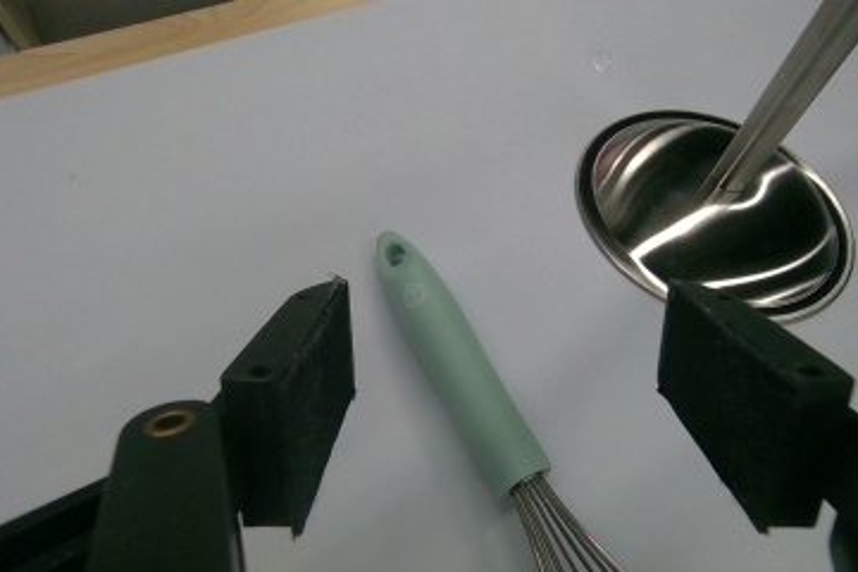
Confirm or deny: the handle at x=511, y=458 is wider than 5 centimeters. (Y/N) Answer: N.
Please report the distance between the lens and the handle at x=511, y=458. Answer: 0.173 meters.
